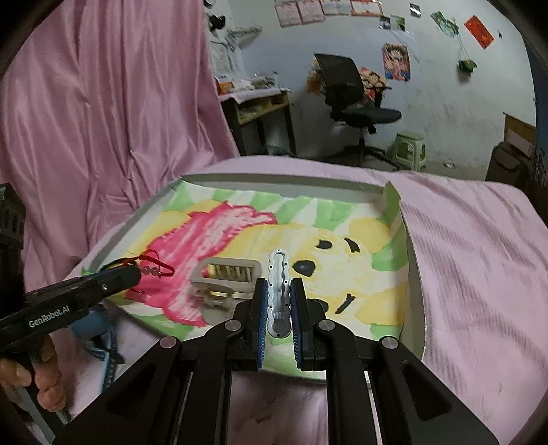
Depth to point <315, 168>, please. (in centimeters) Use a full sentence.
The z-distance from the camera to point <315, 168> is 41.1 cm.

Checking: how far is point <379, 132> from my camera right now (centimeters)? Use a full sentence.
From the lens, point <379, 132> is about 162.7 cm away.

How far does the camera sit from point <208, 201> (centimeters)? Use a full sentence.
Point <208, 201> lies at roughly 32.1 cm from the camera.

